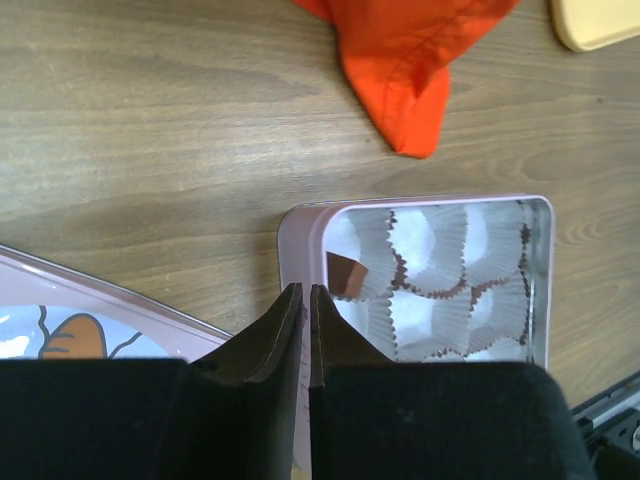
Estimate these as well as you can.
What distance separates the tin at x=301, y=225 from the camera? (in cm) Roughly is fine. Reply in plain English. Measured from the camera, the tin at x=301, y=225 is 21 centimetres away.
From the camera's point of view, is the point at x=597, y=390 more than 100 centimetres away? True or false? false
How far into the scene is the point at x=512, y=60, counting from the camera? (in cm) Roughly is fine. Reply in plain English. The point at x=512, y=60 is at a depth of 32 centimetres.
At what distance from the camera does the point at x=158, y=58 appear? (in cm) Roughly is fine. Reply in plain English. The estimated depth of the point at x=158, y=58 from the camera is 20 centimetres.
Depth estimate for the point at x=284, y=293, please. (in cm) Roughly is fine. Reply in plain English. The point at x=284, y=293 lies at roughly 13 centimetres from the camera.
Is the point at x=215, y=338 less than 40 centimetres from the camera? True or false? true
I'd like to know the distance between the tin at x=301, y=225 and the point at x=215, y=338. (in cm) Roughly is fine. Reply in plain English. As the crow flies, the tin at x=301, y=225 to the point at x=215, y=338 is 8 centimetres.
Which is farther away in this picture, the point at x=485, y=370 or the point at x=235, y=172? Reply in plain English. Measured from the camera, the farther of the point at x=485, y=370 and the point at x=235, y=172 is the point at x=235, y=172.
